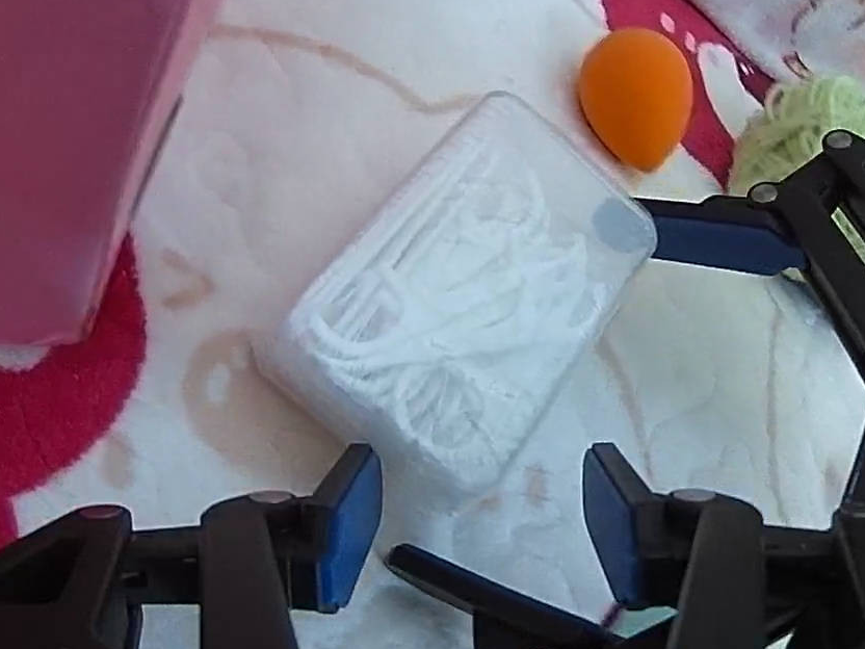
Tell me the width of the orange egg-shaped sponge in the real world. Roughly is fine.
4 centimetres.

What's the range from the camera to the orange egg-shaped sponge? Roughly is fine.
25 centimetres.

